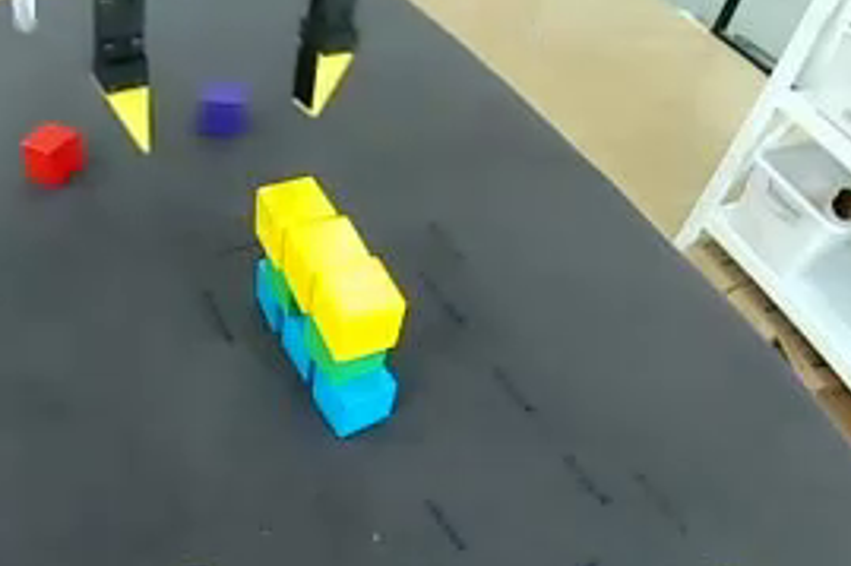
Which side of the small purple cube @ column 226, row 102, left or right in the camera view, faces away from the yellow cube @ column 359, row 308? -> Left
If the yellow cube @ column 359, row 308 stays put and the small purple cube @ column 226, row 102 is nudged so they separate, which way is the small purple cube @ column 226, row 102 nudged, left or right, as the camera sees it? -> Left
